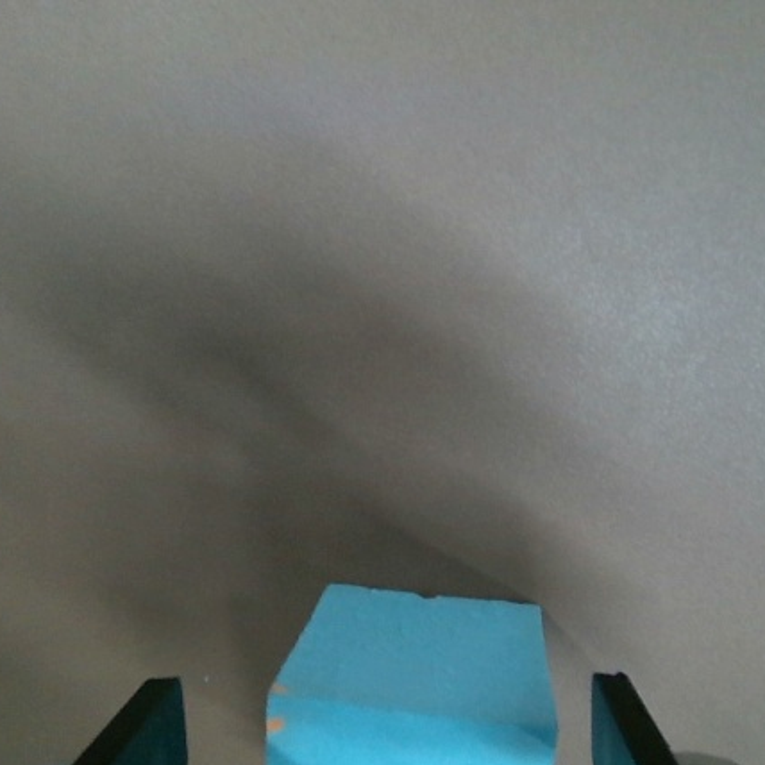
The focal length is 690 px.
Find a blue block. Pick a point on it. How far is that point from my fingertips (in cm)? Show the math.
Where the fingertips would meet: pixel (389, 683), depth ≈ 16.4 cm
Blue block: pixel (413, 722), depth ≈ 13.7 cm
Ahead = object depth - fingertip depth = 13.7 - 16.4 = -2.7 cm
Right of the fingertips ≈ 0.7 cm
Down from the fingertips ≈ -0.2 cm
Total distance = √(ahead² + right² + down²) = √((-2.7)² + 0.7² + (-0.2)²) = 2.8 cm
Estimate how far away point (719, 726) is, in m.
0.193
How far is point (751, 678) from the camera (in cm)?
19.0
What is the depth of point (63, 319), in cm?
18.7
